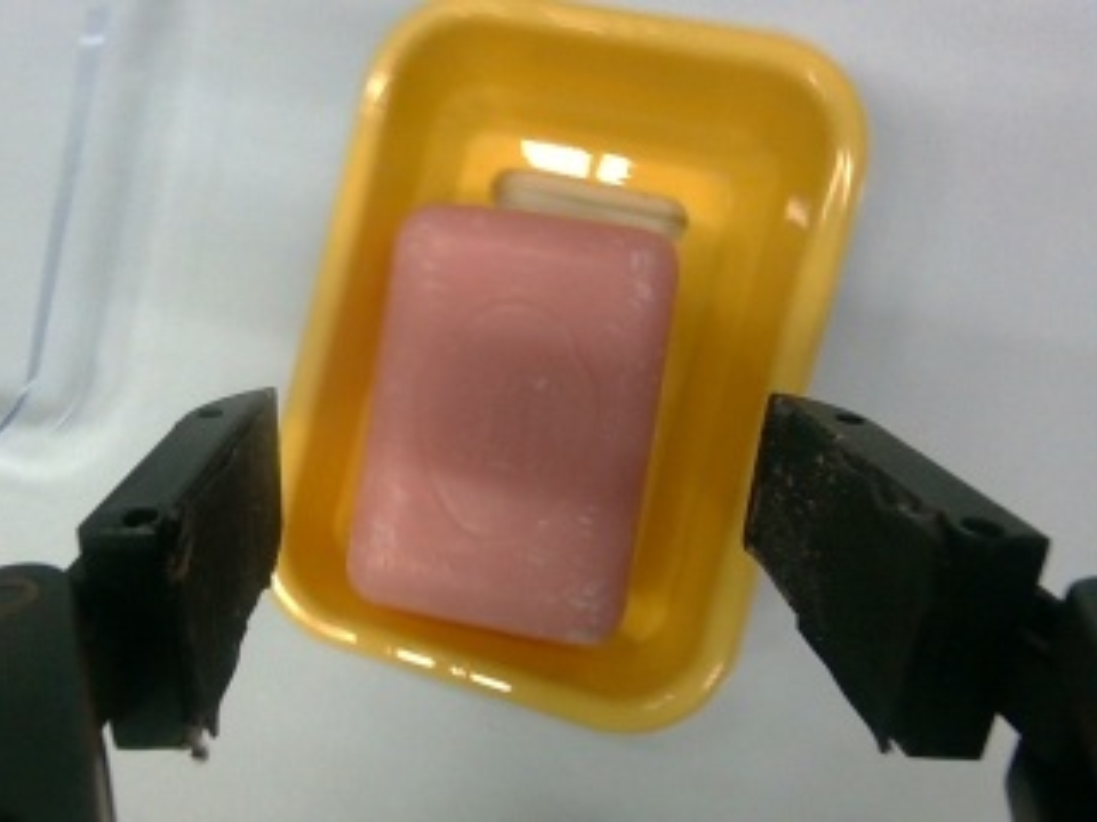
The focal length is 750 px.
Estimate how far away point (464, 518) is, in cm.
13.4
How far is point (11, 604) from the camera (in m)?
0.064
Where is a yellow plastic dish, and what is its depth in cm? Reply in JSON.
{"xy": [697, 111], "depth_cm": 14.5}
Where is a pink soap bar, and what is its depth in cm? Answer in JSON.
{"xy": [529, 299], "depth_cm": 13.2}
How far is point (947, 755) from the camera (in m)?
0.073
